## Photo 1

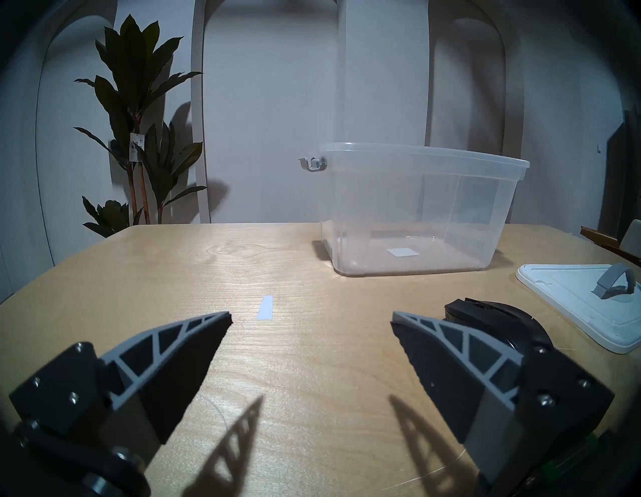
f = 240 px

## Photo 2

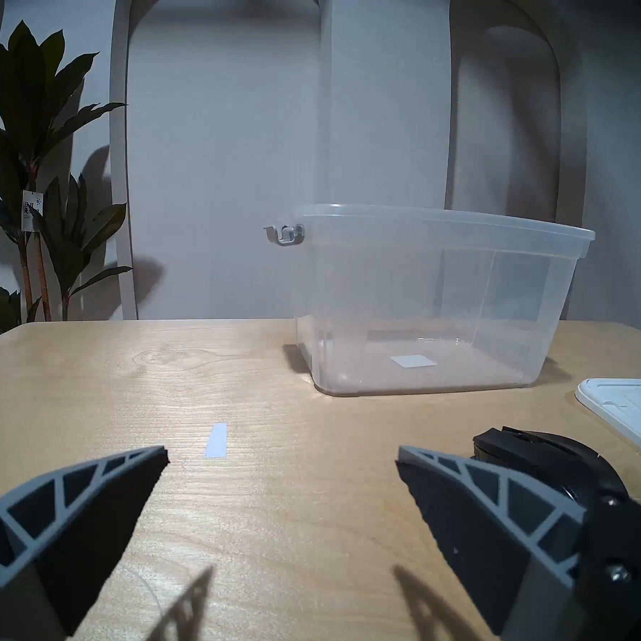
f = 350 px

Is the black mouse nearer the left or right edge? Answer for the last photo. right
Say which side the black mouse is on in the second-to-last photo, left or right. right
